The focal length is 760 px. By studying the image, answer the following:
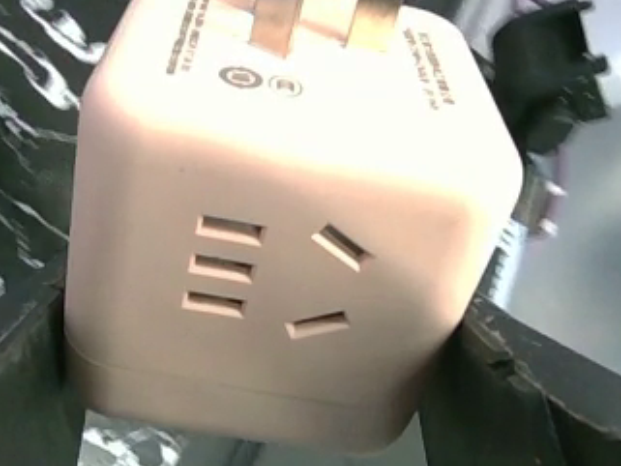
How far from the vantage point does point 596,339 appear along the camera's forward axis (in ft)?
2.067

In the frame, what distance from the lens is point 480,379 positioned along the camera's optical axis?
10.3 cm

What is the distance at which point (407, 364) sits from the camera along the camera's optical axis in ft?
0.366

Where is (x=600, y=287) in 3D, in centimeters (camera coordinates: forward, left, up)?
(65.5, -24.4, -4.5)

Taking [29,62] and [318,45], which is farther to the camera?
[29,62]

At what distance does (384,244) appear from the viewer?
0.315 feet

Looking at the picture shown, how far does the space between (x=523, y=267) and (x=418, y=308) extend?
0.534 metres

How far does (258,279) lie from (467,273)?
2.7 centimetres

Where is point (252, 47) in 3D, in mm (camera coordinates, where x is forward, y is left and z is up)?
(100, 8, 25)

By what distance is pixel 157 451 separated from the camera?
0.422 meters

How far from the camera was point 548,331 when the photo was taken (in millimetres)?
606

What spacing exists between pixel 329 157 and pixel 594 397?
38mm

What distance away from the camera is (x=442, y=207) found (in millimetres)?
92

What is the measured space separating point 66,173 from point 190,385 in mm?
361

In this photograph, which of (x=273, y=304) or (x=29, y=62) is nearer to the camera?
(x=273, y=304)

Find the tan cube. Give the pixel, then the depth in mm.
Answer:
(293, 194), 91 mm

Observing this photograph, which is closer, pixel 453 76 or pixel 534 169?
pixel 453 76

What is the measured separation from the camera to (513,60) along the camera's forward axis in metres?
0.526
